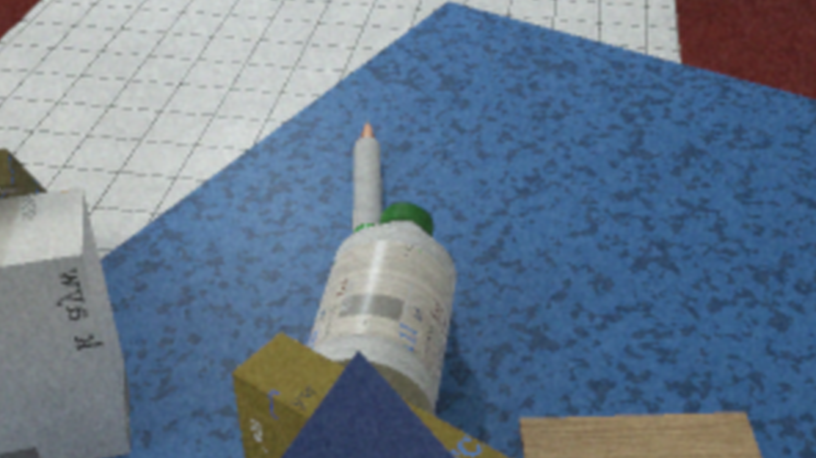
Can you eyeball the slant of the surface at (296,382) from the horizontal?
0°.

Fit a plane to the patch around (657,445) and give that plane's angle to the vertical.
90°.

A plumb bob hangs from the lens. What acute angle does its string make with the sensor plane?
38°.

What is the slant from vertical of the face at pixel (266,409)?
1°.

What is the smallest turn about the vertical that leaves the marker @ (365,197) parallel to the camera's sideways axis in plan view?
88°.

